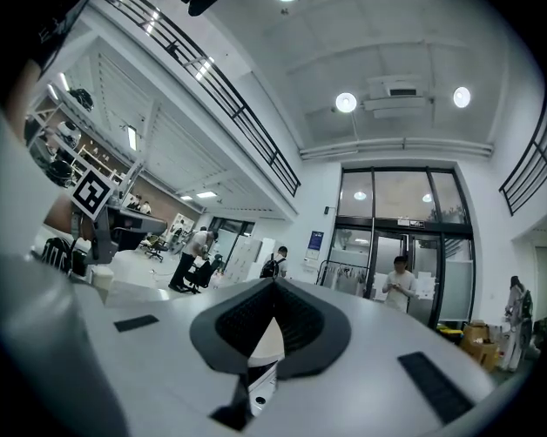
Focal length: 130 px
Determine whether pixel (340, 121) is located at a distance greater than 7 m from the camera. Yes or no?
No

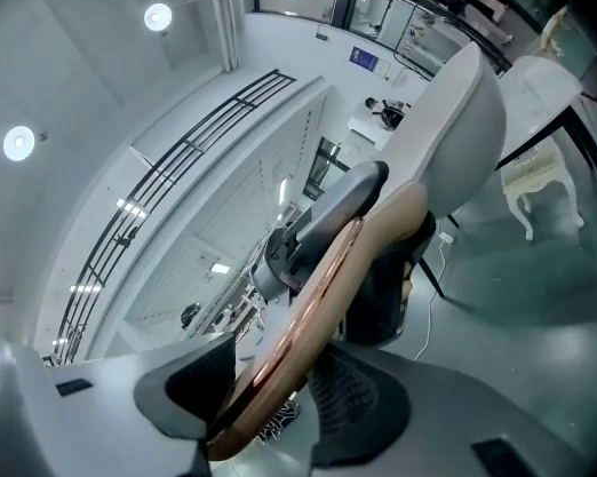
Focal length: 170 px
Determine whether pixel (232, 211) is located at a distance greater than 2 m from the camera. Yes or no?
Yes

